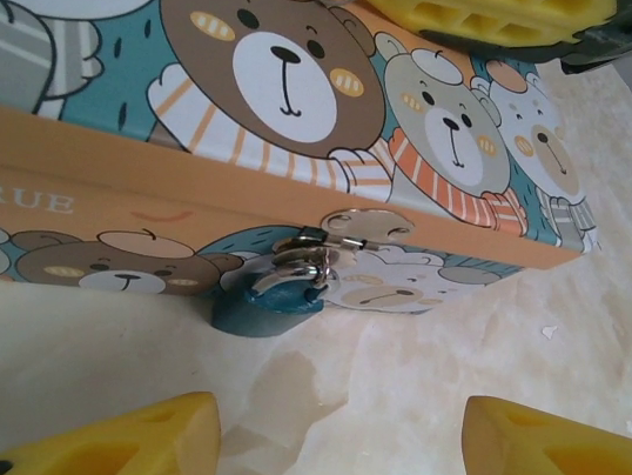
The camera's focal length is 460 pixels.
1. how far up or down should you move the gripper, in its own frame, to line up on the tin at 204,187 (millimeters)?
Up 46 mm
2. how far forward along the tool axis is the tin at 204,187 relative to the finger tips
(in millimeters)
7 mm
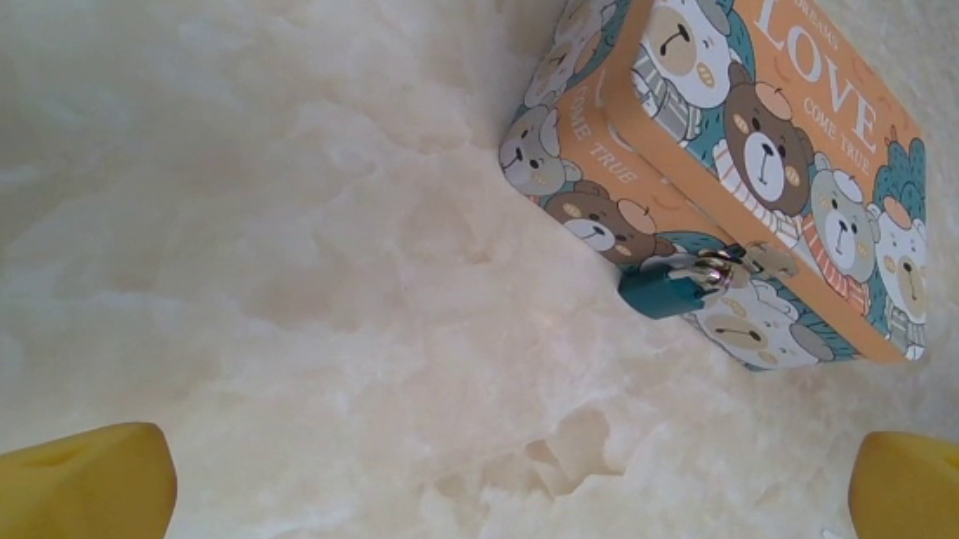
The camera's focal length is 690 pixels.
3. how far forward along the tool axis is the tiny teal padlock at 664,292 relative to the finger tips
(in millimeters)
157 mm
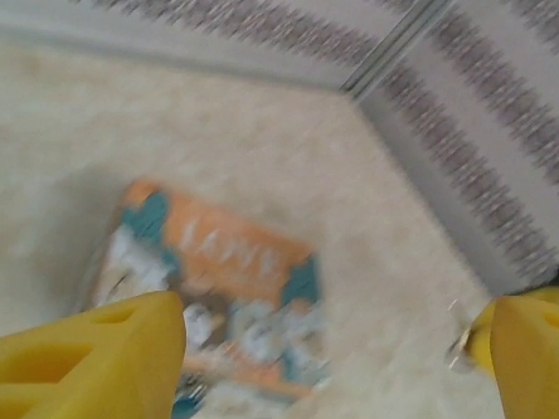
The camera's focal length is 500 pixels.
4. how far forward along the tool axis is the blurred orange-and-blue tin at 210,292 relative to the finger tips
(in millimeters)
191 mm
